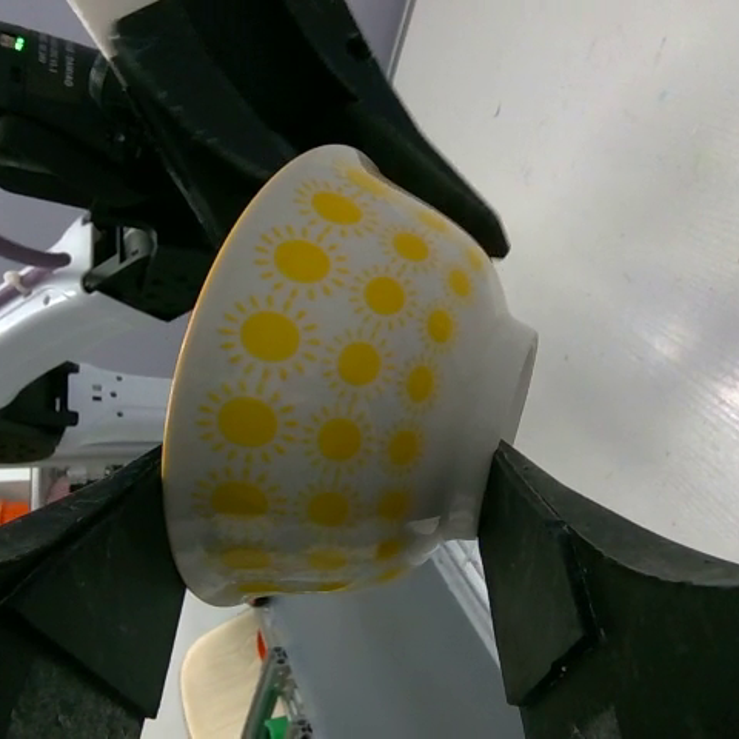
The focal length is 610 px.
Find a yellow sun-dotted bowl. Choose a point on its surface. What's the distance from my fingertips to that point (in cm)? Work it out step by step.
Where the fingertips would meet: at (338, 441), depth ≈ 14.9 cm
Yellow sun-dotted bowl: at (356, 362), depth ≈ 11.4 cm
Ahead = object depth − fingertip depth = 11.4 − 14.9 = -3.5 cm
Right of the fingertips ≈ 0.5 cm
Down from the fingertips ≈ -1.9 cm
Distance = √(ahead² + right² + down²) = √((-3.5)² + 0.5² + (-1.9)²) = 4.0 cm
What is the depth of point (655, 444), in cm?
39.5
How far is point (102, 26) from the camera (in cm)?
16.9
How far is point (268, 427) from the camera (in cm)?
11.1
